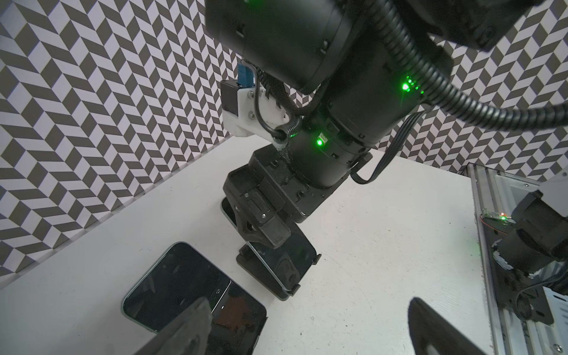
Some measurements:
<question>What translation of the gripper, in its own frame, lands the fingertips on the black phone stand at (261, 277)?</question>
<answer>7.0 cm to the left / 17.9 cm down / 17.8 cm forward</answer>
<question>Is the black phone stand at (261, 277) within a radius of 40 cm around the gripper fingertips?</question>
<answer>Yes</answer>
